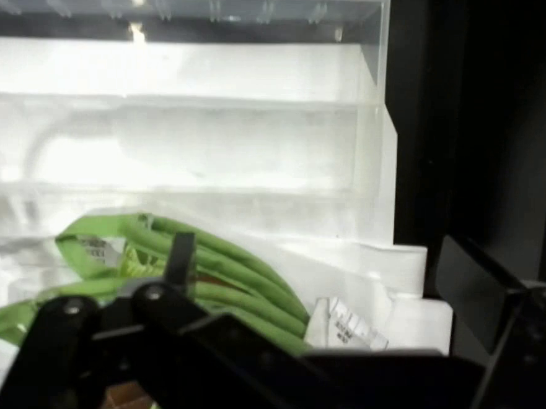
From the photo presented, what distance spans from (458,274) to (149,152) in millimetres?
150

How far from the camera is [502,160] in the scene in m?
0.202

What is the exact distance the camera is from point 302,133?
0.232 metres

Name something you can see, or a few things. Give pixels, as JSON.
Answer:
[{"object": "clear plastic bin", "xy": [155, 98]}]

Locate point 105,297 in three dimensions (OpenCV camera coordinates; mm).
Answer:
(-76, 42, 201)

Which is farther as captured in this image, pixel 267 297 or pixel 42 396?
pixel 267 297

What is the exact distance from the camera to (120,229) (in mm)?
210

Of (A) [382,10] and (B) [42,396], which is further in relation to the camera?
(A) [382,10]

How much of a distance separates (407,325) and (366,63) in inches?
5.34

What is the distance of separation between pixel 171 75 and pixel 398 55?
0.113 meters

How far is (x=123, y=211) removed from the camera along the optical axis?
221mm

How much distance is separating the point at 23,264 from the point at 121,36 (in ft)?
0.403

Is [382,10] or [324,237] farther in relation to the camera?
[324,237]

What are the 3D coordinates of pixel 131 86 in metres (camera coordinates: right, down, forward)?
(-0.070, -0.059, 0.221)

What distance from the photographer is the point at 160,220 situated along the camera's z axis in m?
0.220

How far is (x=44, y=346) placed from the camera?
0.090 metres

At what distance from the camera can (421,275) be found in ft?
0.801

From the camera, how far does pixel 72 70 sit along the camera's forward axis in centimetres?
21.7
